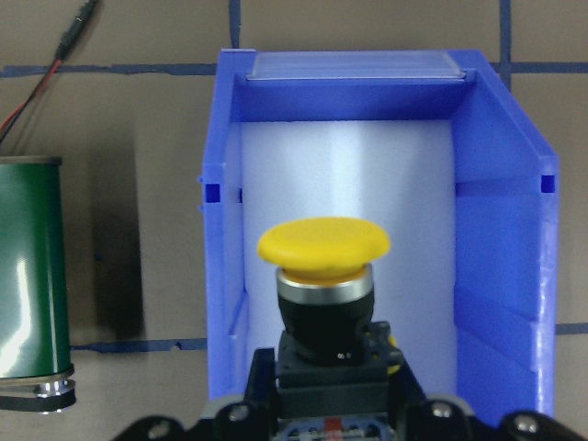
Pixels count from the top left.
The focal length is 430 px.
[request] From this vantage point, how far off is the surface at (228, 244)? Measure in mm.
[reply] Approx. 255 millimeters
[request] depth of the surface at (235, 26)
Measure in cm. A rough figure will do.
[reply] Approx. 37 centimeters
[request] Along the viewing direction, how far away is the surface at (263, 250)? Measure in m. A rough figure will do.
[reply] Approx. 0.14 meters
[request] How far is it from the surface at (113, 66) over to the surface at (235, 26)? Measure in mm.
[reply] Approx. 110 millimeters
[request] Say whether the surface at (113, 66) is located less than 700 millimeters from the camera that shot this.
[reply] Yes
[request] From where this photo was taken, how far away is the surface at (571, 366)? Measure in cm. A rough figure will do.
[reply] Approx. 40 centimeters
